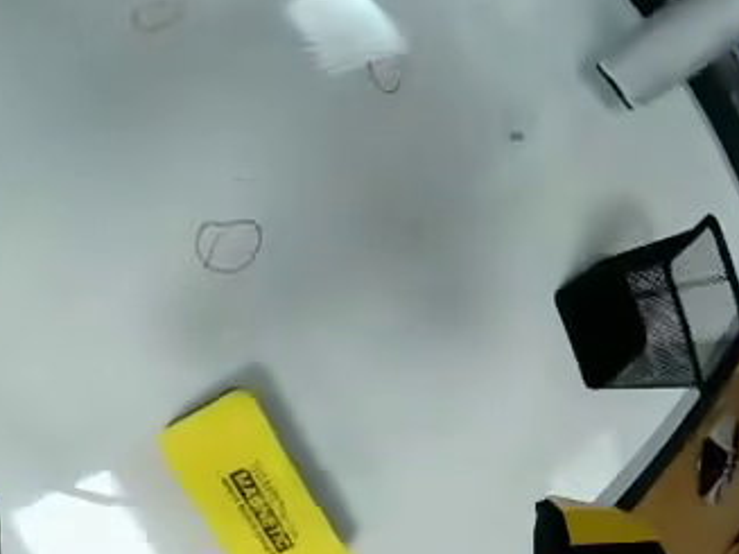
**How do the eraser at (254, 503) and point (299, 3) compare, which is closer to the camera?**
the eraser at (254, 503)

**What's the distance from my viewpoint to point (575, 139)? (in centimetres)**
33.3 centimetres

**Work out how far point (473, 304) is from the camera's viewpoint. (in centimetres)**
27.4 centimetres

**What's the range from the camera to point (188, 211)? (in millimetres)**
234 millimetres

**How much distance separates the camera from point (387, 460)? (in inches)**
9.4 inches

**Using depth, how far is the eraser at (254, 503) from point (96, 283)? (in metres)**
0.134 metres

